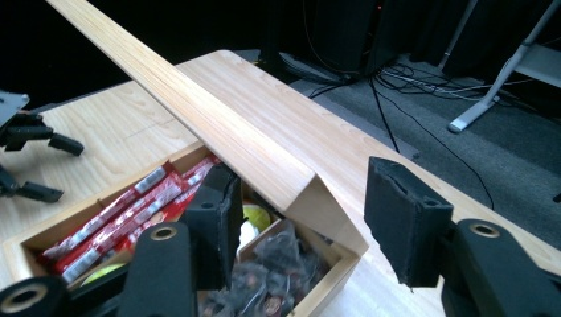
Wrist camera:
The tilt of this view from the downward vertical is 43 deg.
